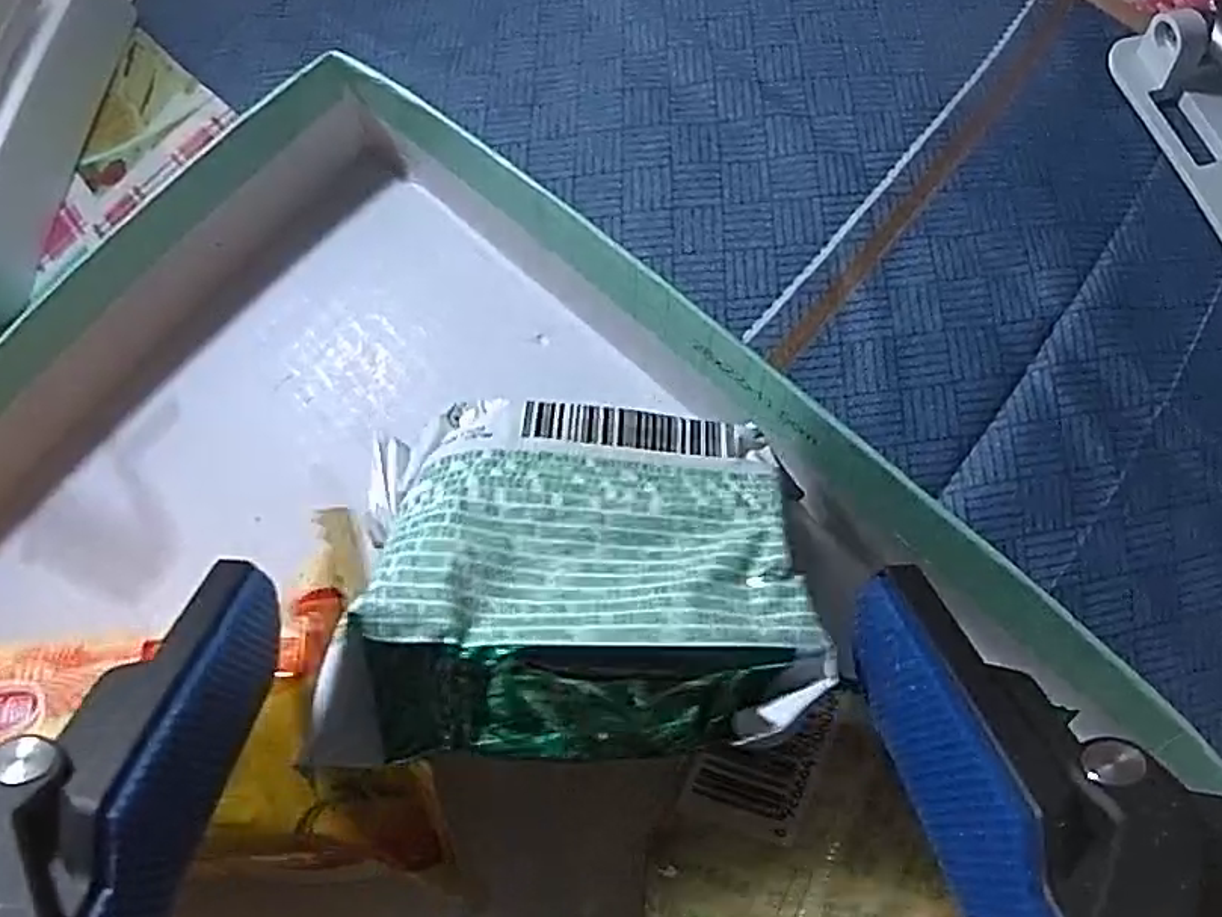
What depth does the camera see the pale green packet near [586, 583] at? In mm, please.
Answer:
117 mm
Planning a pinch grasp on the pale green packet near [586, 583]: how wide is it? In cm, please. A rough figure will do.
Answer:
6 cm
